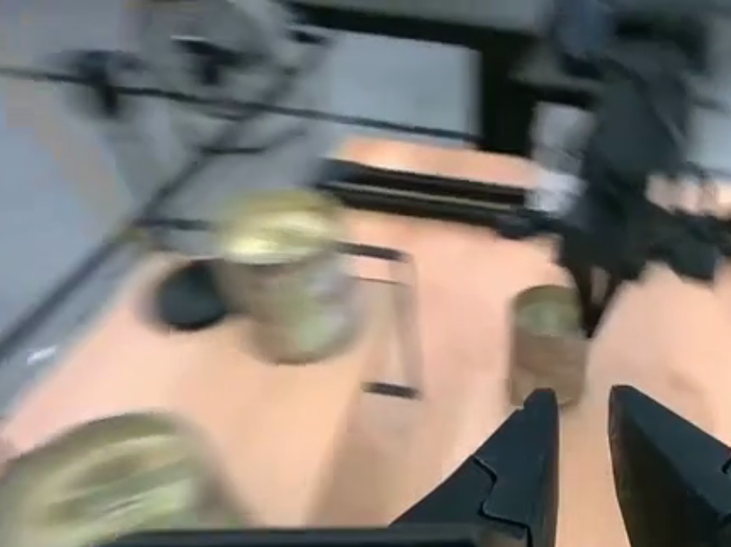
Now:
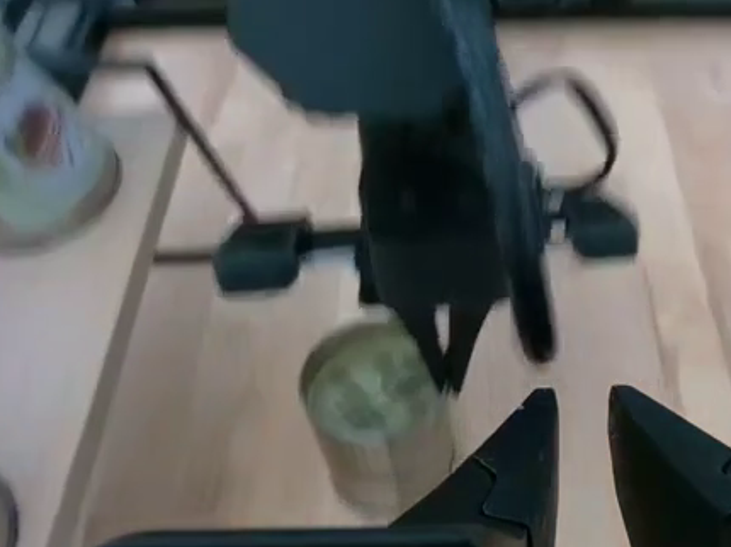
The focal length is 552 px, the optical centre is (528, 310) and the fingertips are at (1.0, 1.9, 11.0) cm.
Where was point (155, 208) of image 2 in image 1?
[371, 354]
